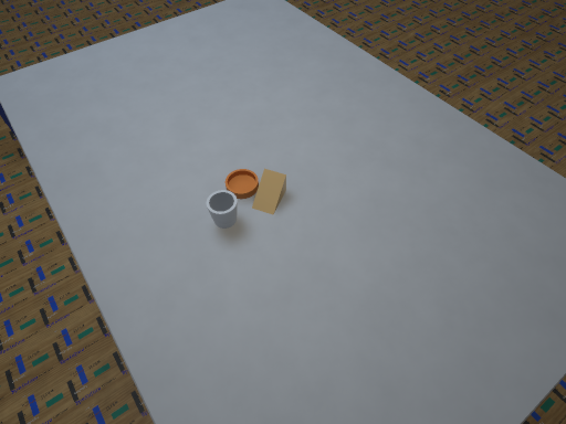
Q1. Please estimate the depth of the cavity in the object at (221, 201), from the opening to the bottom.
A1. 5 cm

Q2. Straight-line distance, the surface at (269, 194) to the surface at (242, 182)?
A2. 7 cm

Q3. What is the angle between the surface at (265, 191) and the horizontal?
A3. 34°

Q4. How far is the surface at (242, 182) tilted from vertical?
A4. 90°

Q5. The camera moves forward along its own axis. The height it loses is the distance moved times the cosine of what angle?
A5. 37°

